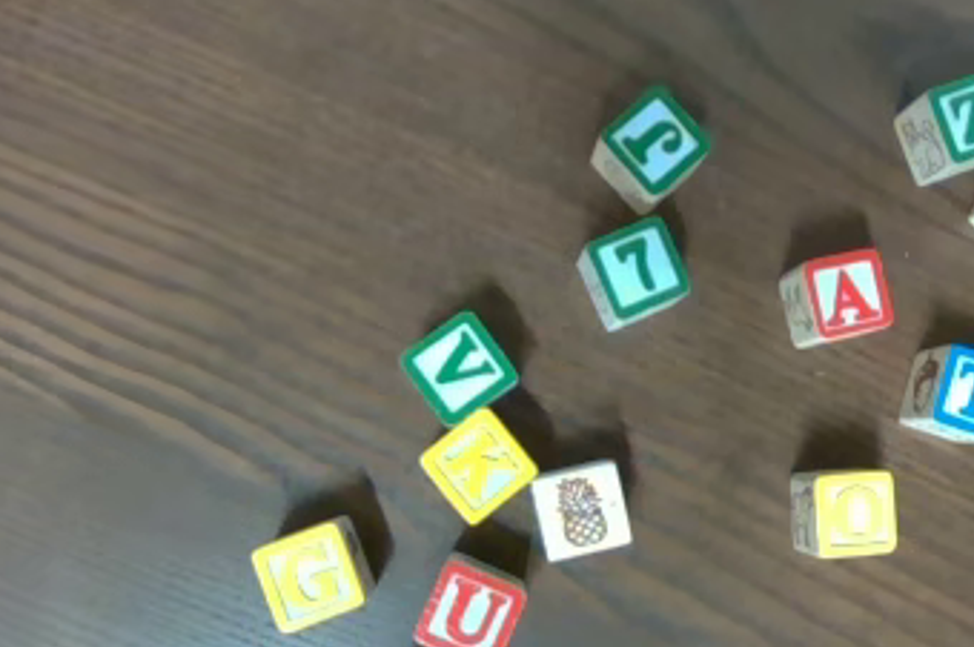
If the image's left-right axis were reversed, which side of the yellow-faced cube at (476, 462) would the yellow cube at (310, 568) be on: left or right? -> Right
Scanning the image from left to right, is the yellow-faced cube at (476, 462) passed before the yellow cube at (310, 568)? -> No
